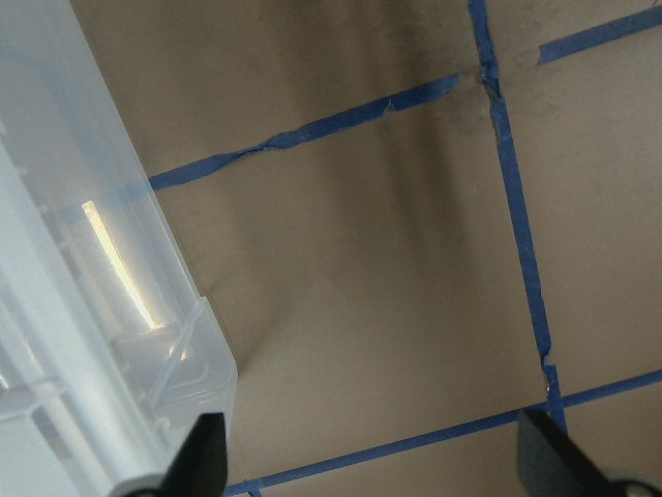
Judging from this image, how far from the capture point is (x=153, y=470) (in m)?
0.198

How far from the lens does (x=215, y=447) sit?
133 millimetres

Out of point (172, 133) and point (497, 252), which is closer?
point (172, 133)

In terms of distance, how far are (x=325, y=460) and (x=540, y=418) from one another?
26.2 cm

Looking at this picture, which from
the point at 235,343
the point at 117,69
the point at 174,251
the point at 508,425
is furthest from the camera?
the point at 508,425

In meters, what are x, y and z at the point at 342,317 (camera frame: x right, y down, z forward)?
(0.004, 0.049, 0.322)

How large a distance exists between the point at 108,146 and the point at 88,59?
48 mm

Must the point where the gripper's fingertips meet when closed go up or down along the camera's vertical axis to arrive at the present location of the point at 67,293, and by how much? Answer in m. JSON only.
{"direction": "up", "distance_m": 0.041}

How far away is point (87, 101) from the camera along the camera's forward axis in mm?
268

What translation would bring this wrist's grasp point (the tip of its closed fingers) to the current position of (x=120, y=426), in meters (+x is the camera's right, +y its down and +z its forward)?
(-0.096, 0.011, 0.028)

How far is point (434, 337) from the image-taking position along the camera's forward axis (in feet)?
1.077

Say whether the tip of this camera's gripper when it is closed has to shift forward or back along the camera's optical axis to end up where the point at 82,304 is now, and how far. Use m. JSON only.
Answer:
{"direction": "forward", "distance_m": 0.038}

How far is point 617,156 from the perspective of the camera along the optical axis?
0.949 feet

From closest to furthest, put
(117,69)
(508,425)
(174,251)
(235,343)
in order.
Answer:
(117,69) < (174,251) < (235,343) < (508,425)

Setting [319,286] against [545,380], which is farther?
[545,380]

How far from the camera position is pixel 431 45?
0.267m

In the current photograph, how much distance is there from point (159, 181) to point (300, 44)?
0.382 ft

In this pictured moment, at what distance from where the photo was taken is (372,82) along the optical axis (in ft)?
0.897

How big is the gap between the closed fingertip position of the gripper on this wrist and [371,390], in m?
0.189

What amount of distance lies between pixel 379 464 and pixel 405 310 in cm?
13.2

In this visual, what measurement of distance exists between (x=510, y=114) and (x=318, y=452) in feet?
0.893

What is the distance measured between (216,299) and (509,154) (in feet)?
0.679

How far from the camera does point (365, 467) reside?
0.365m

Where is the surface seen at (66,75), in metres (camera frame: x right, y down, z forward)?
(-0.149, -0.094, 0.263)

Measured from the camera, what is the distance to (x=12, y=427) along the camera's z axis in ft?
0.511

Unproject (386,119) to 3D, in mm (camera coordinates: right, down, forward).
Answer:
(29, -74, 280)

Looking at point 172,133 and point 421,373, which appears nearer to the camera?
point 172,133
